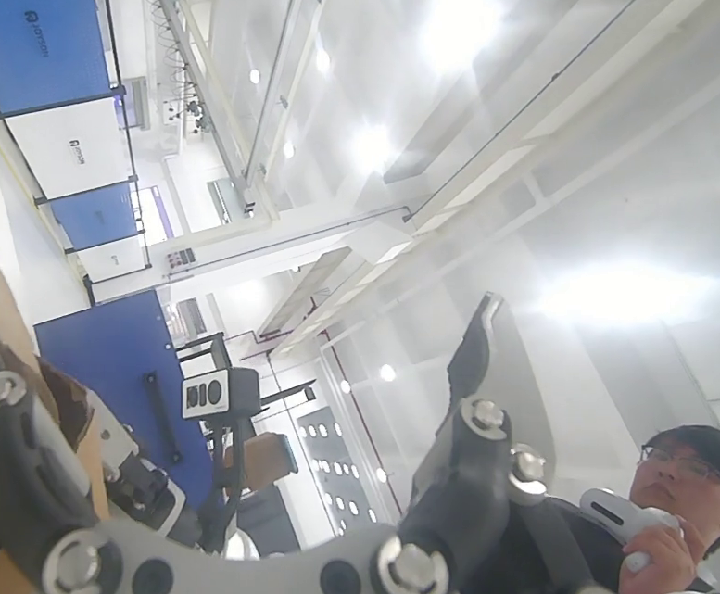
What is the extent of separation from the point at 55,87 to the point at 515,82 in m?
4.45

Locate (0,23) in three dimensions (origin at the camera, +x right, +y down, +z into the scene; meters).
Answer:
(-2.323, -1.817, 2.322)

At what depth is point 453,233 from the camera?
6565 millimetres

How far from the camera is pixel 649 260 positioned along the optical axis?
196.38 inches

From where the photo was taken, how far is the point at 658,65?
175.73 inches

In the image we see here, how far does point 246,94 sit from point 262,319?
3.78m

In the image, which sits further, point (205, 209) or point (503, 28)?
point (205, 209)

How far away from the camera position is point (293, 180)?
6.81 meters

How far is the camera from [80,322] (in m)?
0.60

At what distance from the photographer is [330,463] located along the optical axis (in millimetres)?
7275

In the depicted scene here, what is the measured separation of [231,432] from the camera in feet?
1.10

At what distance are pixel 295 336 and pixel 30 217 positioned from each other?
16.791 feet

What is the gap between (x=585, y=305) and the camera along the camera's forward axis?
5.52 m

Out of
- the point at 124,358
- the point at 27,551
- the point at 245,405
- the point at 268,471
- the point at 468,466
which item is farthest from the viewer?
the point at 268,471

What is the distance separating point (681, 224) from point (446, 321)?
3031 millimetres

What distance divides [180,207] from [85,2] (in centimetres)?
395.4

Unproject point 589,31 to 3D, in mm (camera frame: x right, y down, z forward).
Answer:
(2097, -2421, 4356)

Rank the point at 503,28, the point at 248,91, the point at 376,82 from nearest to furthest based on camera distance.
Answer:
1. the point at 503,28
2. the point at 376,82
3. the point at 248,91

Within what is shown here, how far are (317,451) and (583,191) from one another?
5.12 m

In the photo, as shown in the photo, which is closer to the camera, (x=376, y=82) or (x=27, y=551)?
(x=27, y=551)

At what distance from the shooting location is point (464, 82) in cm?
486.4

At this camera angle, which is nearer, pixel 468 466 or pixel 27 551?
pixel 27 551

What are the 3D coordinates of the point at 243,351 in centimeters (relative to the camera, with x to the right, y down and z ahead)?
(-204.6, 98.2, 774.4)
